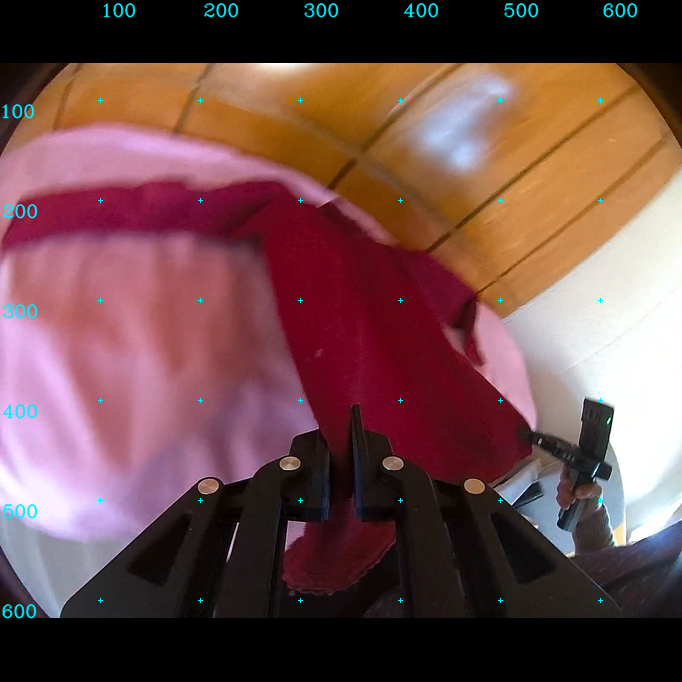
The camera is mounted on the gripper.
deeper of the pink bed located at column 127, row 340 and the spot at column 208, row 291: The spot at column 208, row 291
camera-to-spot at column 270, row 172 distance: 43.5 cm
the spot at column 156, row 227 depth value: 21.3 cm
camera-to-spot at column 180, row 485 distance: 13.3 cm
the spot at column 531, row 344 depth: 111.3 cm
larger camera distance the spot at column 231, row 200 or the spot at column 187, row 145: The spot at column 187, row 145
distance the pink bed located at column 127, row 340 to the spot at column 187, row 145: 41.6 cm
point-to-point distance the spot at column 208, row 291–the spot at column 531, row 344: 143.0 cm
